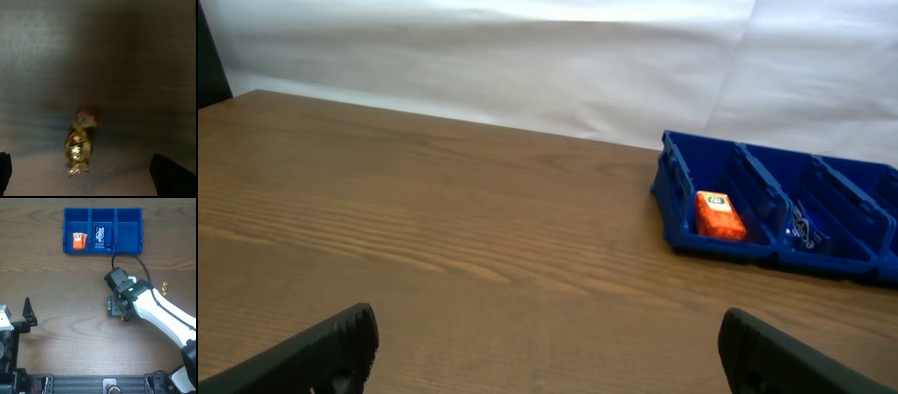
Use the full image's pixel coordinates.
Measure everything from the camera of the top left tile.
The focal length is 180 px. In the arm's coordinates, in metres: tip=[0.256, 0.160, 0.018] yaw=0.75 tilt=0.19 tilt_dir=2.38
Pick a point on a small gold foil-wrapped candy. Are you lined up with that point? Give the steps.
Small gold foil-wrapped candy: at (79, 142)
Where the gripper would land: (84, 131)
Offset right in the picture ≈ -0.003 m
Offset up in the picture ≈ -0.009 m
Picture right, in the arm's axes = (cos(yaw), sin(yaw)) = (cos(0.75), sin(0.75)) = (0.732, 0.682)
Picture up, in the arm's axes = (-sin(yaw), cos(yaw)) = (-0.682, 0.732)
Move = offset right × picture right + offset up × picture up = -0.003 × (0.732, 0.682) + (-0.009) × (-0.682, 0.732) = (0.004, -0.009) m
Goal = tip + move = (0.256, 0.160) + (0.004, -0.009) = (0.260, 0.151) m
Length of the move = √(0.004² + (-0.009)²) = 0.010 m
Lined up (within 0.02 m)? 0.010 < 0.02, so yes
